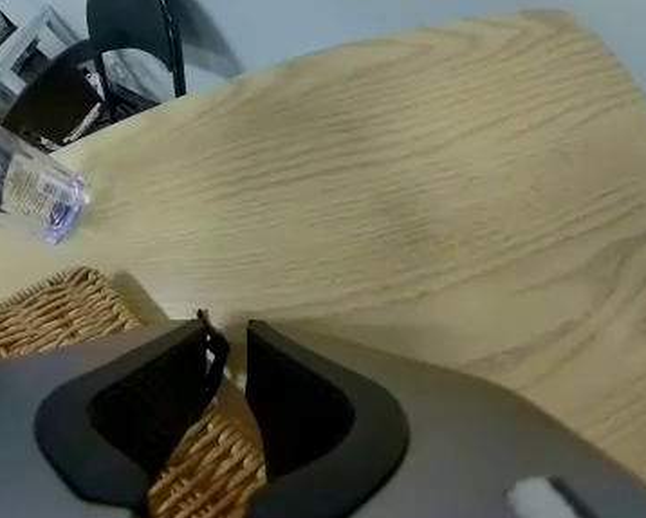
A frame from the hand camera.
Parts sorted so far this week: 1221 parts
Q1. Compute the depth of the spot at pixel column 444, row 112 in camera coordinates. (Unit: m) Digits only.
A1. 0.128

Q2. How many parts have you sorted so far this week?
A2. 1221 parts

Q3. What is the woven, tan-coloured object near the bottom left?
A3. It is a wicker basket.

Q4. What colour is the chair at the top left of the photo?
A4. The chair is black.

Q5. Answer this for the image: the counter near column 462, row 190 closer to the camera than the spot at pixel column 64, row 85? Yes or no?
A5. yes

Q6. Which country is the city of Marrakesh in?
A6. Morocco

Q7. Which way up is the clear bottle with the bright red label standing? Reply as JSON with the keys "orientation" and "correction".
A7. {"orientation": "lying on its side or tilted in view", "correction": "The label on the clear container is pale, not bright red."}

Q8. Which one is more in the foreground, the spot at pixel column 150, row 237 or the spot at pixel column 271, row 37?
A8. spot at pixel column 150, row 237

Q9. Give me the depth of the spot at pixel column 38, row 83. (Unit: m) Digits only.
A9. 0.381

